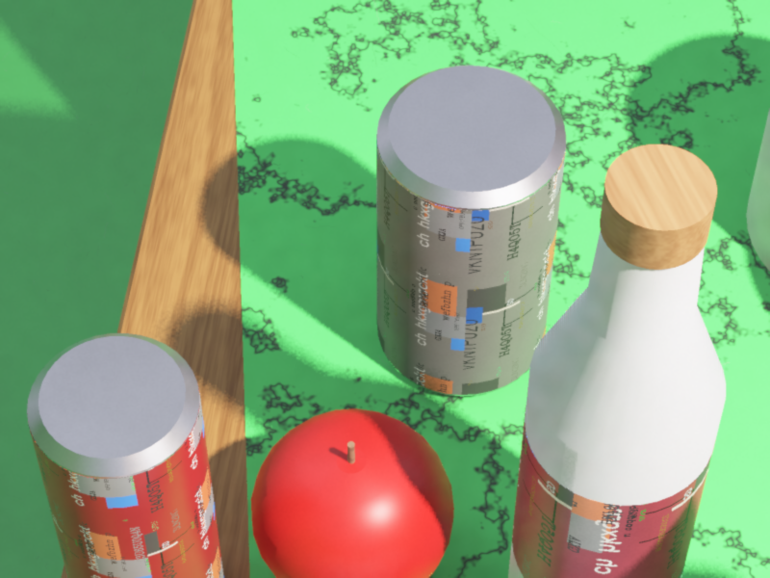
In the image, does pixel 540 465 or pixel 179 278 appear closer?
pixel 540 465

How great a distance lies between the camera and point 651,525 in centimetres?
62.8

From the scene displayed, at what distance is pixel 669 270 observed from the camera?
1.796ft

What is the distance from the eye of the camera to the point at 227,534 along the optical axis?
2.434ft

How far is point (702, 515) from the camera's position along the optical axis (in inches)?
29.37

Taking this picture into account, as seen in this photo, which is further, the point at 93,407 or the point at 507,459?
the point at 507,459

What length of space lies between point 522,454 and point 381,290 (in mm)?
130

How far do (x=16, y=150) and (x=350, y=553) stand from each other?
1.03 meters

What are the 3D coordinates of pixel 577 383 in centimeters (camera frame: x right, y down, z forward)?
(5.6, 2.8, 59.0)

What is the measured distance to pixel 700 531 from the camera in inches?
29.22

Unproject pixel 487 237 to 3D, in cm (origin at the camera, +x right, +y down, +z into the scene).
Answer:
(3.5, -1.8, 69.5)

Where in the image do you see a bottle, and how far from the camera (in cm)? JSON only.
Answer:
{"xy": [625, 388], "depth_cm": 58.2}

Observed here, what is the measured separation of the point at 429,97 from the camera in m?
0.71

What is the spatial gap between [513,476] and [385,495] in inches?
3.60

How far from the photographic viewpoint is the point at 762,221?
80.5 cm

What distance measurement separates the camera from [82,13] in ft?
5.71

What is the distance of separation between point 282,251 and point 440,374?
0.317ft

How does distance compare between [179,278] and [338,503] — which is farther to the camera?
[179,278]
